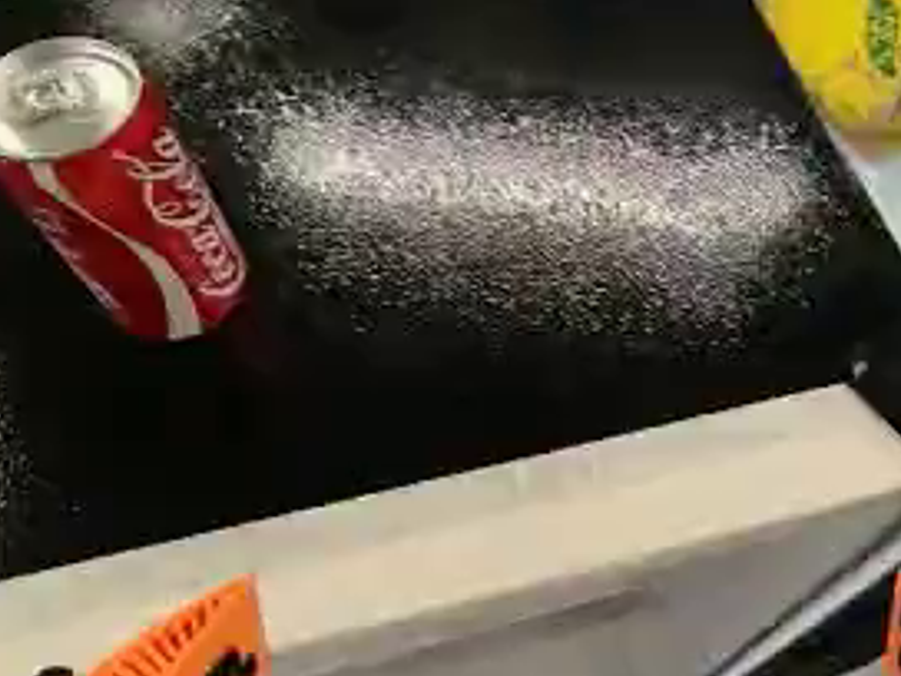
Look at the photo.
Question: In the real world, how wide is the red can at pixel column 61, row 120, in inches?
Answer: Maybe 2.3 inches.

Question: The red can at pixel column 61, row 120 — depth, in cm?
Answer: It's about 25.1 centimetres away.

